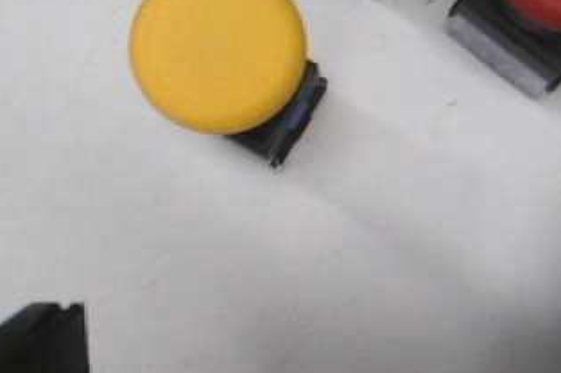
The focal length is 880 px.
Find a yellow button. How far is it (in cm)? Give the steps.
Position in the image: (217, 31)
Edge pixels: (131, 48), (305, 48)
Apparent span = 305 - 131 = 174 px
Actual span ≈ 3.7 cm
Depth = focal length × actual span / apparent span = 880 × 3.7 / 174 = 18.7 cm
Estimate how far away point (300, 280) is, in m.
0.256
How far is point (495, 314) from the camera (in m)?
0.253
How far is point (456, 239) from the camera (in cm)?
25.6
